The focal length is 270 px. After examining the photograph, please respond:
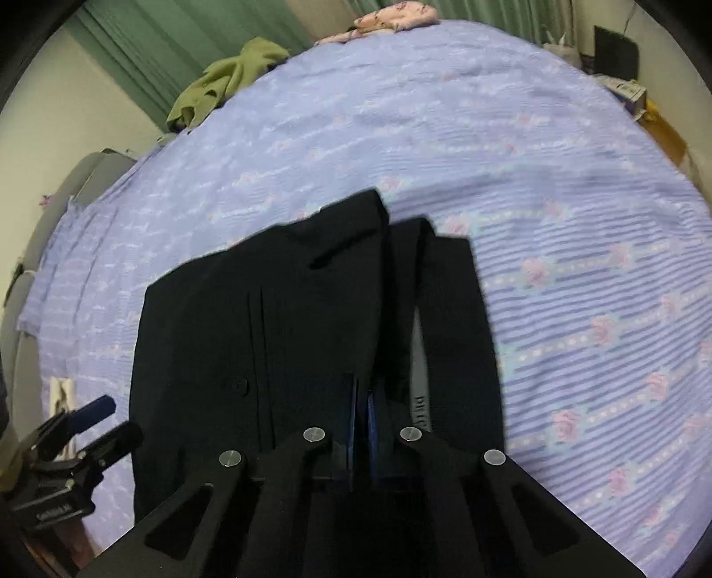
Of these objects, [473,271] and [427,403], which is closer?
[427,403]

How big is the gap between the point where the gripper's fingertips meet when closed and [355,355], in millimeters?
18

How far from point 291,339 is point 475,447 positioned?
12.2cm

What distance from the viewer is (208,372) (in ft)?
0.57

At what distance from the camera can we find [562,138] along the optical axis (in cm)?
18.5

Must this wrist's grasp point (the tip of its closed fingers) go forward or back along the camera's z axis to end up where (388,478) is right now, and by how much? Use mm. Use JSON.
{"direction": "back", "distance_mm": 66}

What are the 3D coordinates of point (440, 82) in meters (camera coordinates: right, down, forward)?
(0.111, -0.312, 0.277)

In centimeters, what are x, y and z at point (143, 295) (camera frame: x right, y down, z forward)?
(-30.1, -1.5, 29.3)

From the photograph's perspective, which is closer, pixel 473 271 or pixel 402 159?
pixel 473 271

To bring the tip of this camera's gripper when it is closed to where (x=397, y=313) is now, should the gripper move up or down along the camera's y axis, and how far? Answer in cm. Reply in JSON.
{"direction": "up", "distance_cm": 3.2}

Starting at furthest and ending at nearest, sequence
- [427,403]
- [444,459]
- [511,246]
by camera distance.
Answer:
[511,246] → [427,403] → [444,459]

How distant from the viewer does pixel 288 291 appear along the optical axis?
0.18m

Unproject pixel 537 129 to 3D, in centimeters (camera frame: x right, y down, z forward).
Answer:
(18.4, -18.5, 19.8)

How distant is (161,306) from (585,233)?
15.36 inches

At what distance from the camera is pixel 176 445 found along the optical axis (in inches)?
6.26

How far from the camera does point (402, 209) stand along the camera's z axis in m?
0.20

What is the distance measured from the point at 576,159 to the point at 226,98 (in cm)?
97.2

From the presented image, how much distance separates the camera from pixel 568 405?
0.12 meters

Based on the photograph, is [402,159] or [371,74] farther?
[371,74]

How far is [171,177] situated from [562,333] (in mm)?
677

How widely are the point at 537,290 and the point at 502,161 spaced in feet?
0.41

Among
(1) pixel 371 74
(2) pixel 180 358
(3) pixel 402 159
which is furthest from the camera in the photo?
(1) pixel 371 74

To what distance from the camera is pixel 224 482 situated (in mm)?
53

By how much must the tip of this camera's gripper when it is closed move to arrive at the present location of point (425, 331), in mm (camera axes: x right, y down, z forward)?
(35, -22, 21)

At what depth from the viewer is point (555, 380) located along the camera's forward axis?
123 millimetres

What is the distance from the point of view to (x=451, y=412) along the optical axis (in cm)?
12.9

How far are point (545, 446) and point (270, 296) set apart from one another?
195 mm
